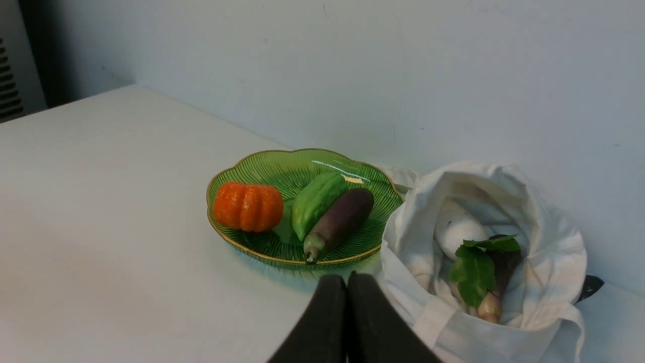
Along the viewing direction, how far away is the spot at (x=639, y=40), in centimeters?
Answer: 39.9 centimeters
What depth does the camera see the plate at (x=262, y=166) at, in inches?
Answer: 22.0 inches
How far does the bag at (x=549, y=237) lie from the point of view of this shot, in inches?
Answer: 18.3 inches
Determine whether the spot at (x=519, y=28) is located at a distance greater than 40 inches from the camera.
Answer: no
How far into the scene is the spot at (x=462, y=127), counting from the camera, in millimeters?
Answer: 535 millimeters
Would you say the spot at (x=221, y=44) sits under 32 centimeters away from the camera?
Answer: no
